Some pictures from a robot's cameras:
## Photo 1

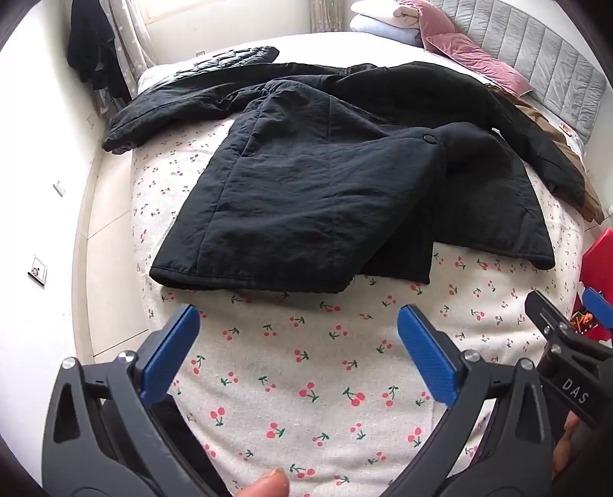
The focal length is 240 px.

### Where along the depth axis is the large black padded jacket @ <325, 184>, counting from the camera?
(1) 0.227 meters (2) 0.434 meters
(1)

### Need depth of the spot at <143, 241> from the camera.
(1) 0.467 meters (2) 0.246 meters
(2)

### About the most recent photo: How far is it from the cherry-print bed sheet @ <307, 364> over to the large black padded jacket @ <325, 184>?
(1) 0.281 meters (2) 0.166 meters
(2)

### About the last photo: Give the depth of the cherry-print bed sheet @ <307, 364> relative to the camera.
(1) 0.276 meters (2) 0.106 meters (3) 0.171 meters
(3)

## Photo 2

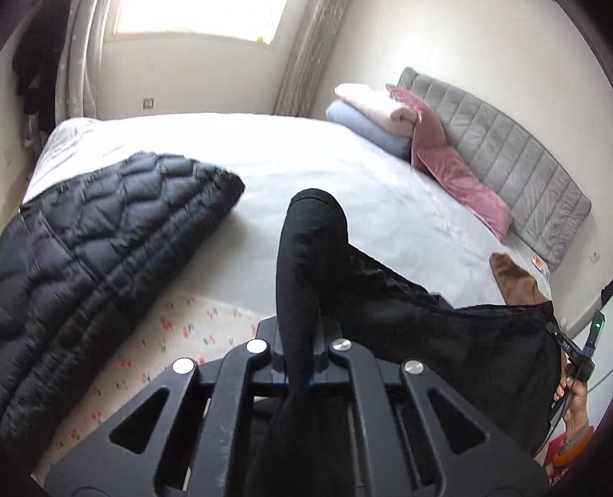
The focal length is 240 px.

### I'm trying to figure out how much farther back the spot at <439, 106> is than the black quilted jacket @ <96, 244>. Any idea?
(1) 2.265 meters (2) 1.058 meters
(2)

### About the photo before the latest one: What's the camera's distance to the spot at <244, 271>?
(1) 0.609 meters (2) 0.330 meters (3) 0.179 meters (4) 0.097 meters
(3)

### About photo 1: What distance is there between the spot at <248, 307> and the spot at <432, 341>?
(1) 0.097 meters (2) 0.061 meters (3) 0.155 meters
(3)

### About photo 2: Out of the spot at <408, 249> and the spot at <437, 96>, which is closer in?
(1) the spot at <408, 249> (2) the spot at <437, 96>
(1)

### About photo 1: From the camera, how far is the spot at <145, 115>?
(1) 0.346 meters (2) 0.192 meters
(1)

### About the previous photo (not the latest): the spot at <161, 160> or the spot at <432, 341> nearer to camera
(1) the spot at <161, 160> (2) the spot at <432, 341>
(2)

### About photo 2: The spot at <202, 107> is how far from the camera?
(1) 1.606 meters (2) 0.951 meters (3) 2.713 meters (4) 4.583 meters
(1)

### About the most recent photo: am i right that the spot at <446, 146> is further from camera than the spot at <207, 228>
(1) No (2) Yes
(2)

